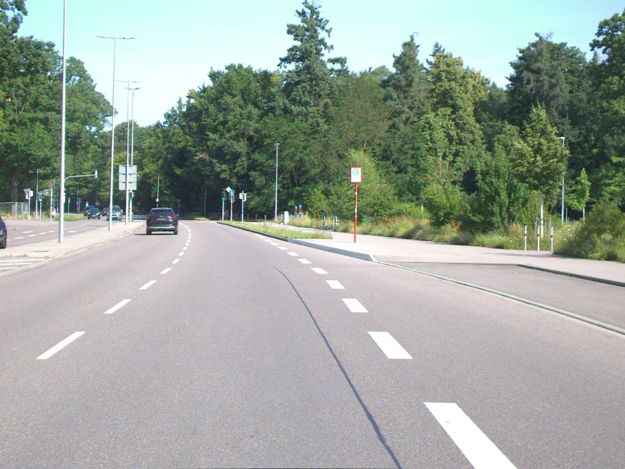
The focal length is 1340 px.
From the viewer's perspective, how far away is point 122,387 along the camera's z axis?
36.7 ft

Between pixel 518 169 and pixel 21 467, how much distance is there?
54.7 metres

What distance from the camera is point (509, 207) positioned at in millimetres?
60748

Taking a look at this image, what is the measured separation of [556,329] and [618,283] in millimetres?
10082

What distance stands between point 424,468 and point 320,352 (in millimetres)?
6143

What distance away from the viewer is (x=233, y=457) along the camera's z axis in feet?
26.5

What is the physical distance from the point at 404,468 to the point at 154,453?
1547mm

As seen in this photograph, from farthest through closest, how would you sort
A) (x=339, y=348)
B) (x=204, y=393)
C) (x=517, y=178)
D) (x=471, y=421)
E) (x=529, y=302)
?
(x=517, y=178)
(x=529, y=302)
(x=339, y=348)
(x=204, y=393)
(x=471, y=421)

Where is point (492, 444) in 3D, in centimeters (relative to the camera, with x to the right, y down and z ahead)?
(115, 133, 859)

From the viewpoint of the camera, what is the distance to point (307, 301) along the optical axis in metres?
20.8

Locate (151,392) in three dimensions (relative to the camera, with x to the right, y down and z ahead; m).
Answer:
(-1.30, 1.27, 10.82)

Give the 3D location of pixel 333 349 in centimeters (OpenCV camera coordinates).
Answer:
(22, 120, 1404)

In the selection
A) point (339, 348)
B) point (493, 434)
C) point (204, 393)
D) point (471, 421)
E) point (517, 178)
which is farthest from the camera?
point (517, 178)

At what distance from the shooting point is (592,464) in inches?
320

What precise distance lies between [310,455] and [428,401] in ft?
7.75

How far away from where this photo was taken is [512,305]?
67.1ft

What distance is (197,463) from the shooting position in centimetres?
790

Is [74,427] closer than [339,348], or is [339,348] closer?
[74,427]

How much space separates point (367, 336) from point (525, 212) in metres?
46.2

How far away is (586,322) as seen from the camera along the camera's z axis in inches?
709

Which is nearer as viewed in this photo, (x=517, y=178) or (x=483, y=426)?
(x=483, y=426)

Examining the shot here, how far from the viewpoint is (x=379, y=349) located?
14066 mm

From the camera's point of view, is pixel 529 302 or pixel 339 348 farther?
pixel 529 302
